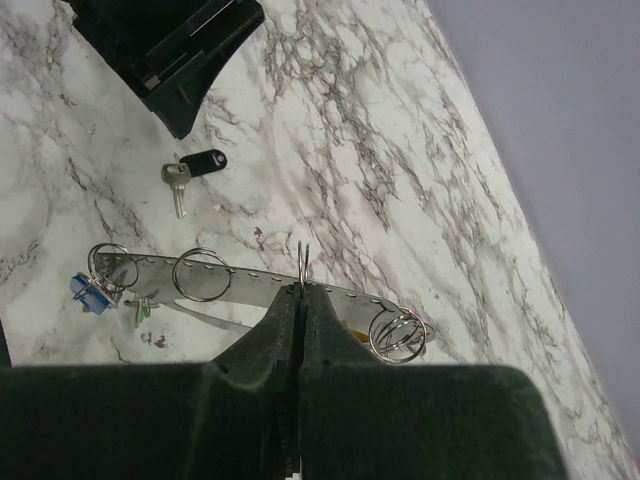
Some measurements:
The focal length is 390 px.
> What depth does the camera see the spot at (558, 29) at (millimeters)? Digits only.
589
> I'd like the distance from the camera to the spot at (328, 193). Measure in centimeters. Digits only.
45.3
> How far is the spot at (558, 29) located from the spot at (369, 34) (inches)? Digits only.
11.3
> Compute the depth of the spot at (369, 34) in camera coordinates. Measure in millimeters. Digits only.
596
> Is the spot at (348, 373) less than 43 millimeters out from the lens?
Yes.
